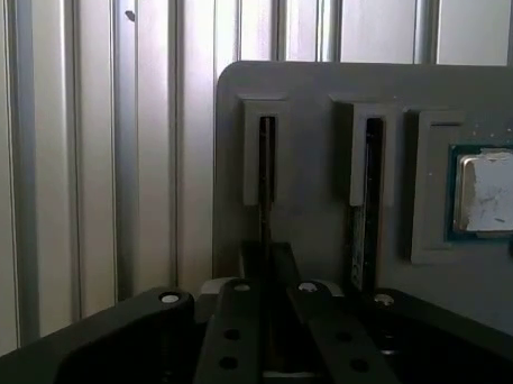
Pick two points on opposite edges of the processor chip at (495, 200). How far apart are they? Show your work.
Real span ≈ 3.5 cm
Opposite edges: (495, 146), (495, 238)
Span in the image = 238 - 146 = 92 px
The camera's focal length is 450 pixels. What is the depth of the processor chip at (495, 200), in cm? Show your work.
Distance from the camera = focal length · real span / span in the image = 450 · 3.5 / 92 = 17.1 cm
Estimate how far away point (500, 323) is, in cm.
17.8
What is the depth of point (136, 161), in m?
0.17
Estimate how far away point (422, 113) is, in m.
0.16
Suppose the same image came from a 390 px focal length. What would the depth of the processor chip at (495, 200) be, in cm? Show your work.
Distance from the camera = focal length · real span / span in the image = 390 · 3.5 / 92 = 14.8 cm
